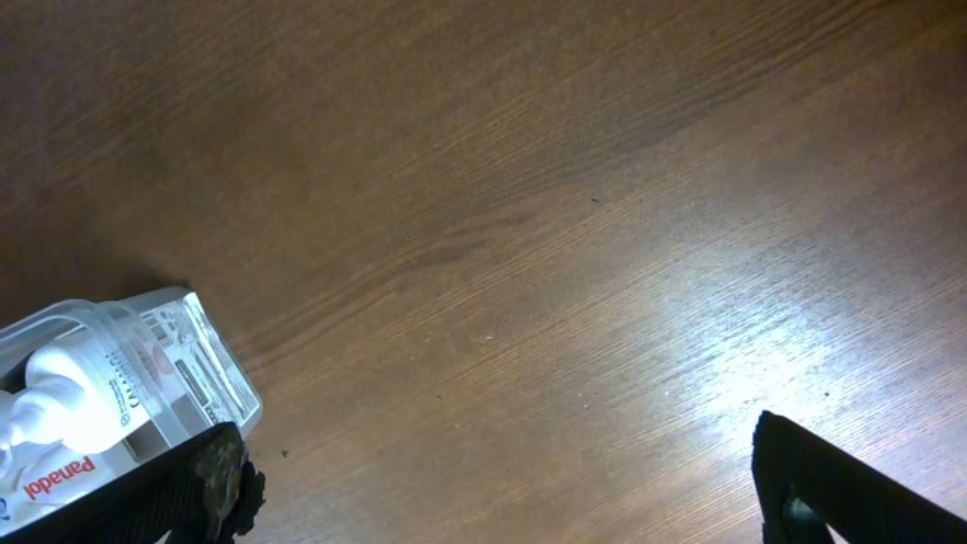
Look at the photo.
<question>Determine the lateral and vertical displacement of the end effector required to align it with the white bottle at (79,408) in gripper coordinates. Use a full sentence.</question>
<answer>Aligning the claw with the white bottle at (79,408) in the end effector's frame takes 20.2cm to the left and 9.3cm down.</answer>
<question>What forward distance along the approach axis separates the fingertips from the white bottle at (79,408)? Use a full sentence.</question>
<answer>Depth-wise, along the approach, the white bottle at (79,408) lies in front of the fingers by 12.0cm.</answer>
